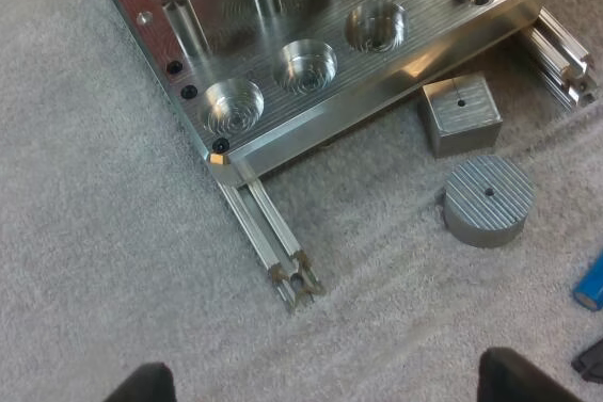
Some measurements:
Hey, how wide's the grey square block at column 461, row 117, in inches? Answer: 1.8
What distance separates the grey square block at column 461, row 117 from the round grey disc at column 489, row 194, in inches? Answer: 2.1
the round grey disc, width
Give it in inches. Answer: 1.9
How far away does the grey square block at column 461, row 117 sit from the point where this was shot, in inches? Answer: 15.9
